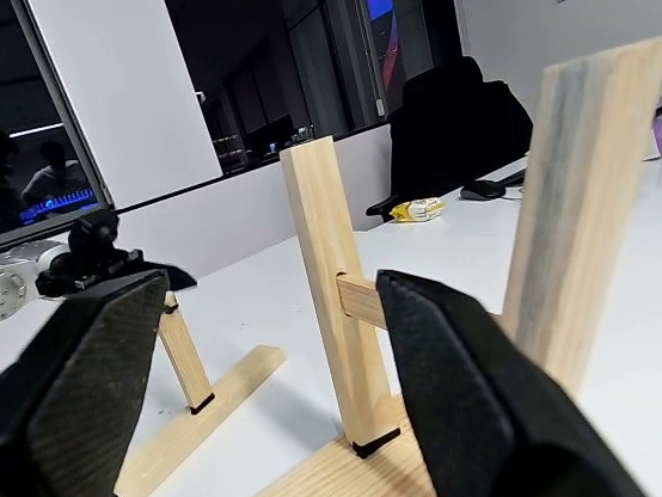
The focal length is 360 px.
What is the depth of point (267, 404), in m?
0.365
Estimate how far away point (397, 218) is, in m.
0.829
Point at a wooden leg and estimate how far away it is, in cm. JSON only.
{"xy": [311, 171], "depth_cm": 24.5}
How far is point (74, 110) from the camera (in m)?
1.260
